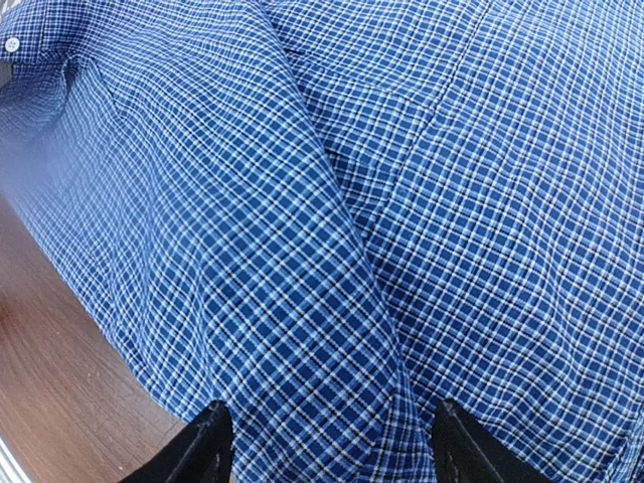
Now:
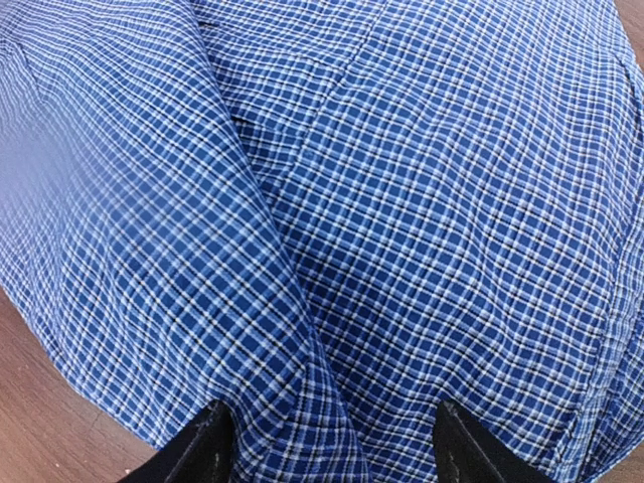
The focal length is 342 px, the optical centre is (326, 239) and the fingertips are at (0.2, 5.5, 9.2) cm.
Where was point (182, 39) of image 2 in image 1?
[272, 68]
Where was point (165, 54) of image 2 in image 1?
[255, 82]
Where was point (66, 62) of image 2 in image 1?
[146, 80]
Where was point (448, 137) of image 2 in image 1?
[530, 181]
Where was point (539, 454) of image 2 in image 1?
[591, 475]
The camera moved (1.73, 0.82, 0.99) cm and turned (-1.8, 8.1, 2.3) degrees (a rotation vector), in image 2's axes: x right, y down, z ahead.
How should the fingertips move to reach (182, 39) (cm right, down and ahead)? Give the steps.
Same point in image 1: (272, 68)
Lens distortion: too large to triangulate
Estimated depth ≈ 13.2 cm
Right of the camera ≈ -6.8 cm
Down from the camera ≈ -9.4 cm
From the fingertips = (right, down, depth) − fingertips = (-6.8, -9.4, 13.2) − (0.2, 5.5, 9.2) = (-7.0, -14.9, 4.0) cm
Would closing now pinch that exact spot? no
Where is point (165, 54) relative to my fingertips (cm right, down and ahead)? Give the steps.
Same point in image 1: (255, 82)
Lens distortion: too large to triangulate
Estimated depth ≈ 13.0 cm
Right of the camera ≈ -7.5 cm
Down from the camera ≈ -8.6 cm
From the fingertips = (right, down, depth) − fingertips = (-7.5, -8.6, 13.0) − (0.2, 5.5, 9.2) = (-7.7, -14.1, 3.8) cm
Would closing now pinch that exact spot? no
